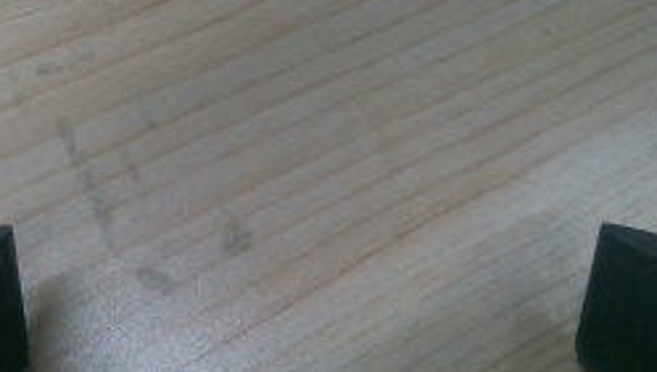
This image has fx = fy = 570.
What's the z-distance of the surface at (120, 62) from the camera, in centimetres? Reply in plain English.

The surface at (120, 62) has a depth from the camera of 9.2 centimeters.

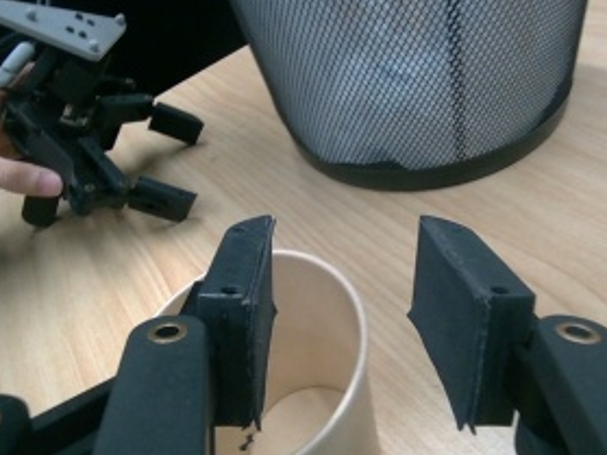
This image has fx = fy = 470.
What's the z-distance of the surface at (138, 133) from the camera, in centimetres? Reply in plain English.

The surface at (138, 133) has a depth from the camera of 44.8 centimeters.

